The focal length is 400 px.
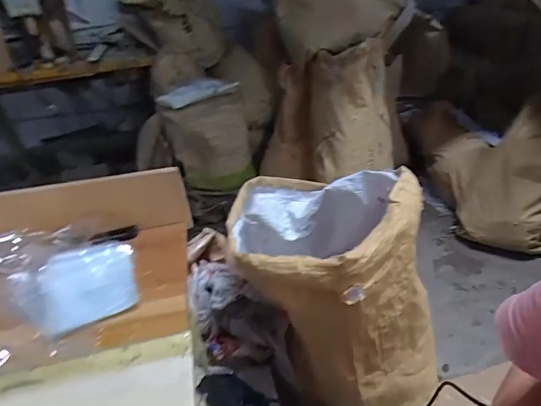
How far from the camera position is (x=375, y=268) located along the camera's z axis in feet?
1.57

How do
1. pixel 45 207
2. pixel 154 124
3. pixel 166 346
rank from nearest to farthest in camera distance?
1. pixel 166 346
2. pixel 45 207
3. pixel 154 124

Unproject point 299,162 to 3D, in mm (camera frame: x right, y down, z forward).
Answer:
(150, -208, 2008)

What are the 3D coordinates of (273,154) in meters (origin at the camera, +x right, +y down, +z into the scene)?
(0.020, -0.250, 2.033)

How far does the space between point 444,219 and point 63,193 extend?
171.6 centimetres

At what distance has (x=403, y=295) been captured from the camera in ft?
1.77

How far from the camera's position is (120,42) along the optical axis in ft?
6.82

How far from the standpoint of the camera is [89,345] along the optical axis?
417mm

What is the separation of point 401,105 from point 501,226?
0.79m

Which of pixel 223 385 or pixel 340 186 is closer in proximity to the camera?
pixel 223 385

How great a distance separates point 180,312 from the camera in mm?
445

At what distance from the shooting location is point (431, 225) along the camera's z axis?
1820 mm

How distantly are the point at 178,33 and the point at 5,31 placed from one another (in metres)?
0.77

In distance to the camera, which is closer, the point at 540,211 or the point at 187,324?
the point at 187,324

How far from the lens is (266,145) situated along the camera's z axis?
2018 mm

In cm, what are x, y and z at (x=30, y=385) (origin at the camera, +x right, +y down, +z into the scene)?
(-21.9, 16.8, 38.4)

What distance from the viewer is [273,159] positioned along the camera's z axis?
2.04 metres

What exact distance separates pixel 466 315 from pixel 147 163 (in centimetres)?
157.1

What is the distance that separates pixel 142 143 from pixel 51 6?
78.7cm

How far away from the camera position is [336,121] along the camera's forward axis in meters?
1.47

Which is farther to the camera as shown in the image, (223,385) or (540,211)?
(540,211)

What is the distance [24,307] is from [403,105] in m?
1.85

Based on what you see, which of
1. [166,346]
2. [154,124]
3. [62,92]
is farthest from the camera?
[62,92]
